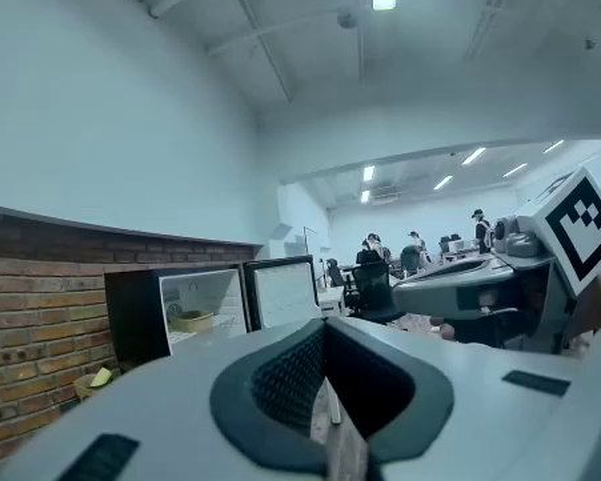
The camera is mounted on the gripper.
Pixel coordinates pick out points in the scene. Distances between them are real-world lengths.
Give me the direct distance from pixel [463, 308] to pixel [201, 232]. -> Looks like 143.3 cm.
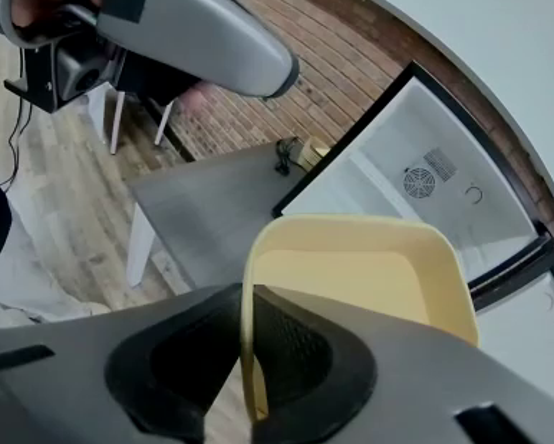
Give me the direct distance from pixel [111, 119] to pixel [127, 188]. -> Looks like 59.4 cm.
